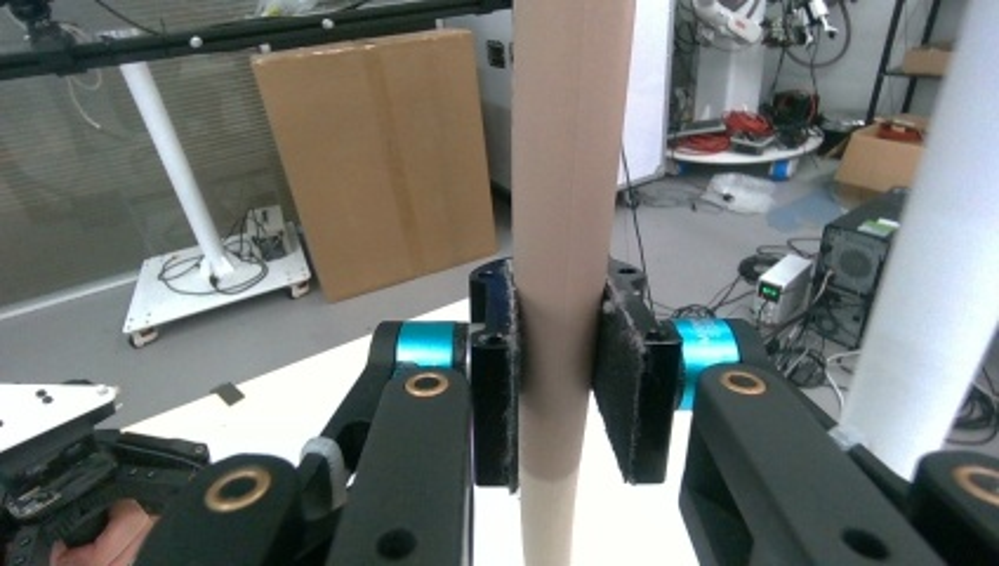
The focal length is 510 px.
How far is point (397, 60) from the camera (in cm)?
177.6
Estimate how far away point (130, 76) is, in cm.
172.5
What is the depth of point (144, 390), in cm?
169.2
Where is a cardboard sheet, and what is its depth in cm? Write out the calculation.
Pixel: (375, 152)
Opposite edges: (287, 179), (483, 149)
Size in the image = sqrt((483 - 287)**2 + (179 - 149)**2) = 198 px
Physical size ~ 74.6 cm
Distance from the camera = focal length * physical size / size in the image = 510 * 74.6 / 198 = 192.2 cm
